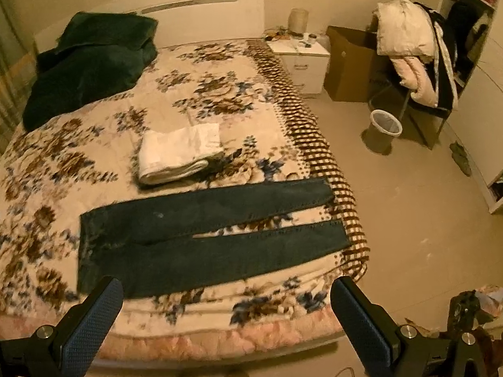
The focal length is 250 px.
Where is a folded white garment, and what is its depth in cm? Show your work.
Pixel: (180, 152)
Edge pixels: (138, 159), (221, 146)
Span in pixels = sqrt((221 - 138)**2 + (159 - 146)**2) = 84 px
True span ~ 28.0 cm
Distance from the camera = focal length * true span / span in pixels = 250 * 28.0 / 84 = 83.3 cm
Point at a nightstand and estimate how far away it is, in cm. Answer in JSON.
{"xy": [303, 61], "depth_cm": 158.2}
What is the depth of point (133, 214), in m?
0.768
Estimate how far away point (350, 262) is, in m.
0.680
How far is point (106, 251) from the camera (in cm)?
71.8
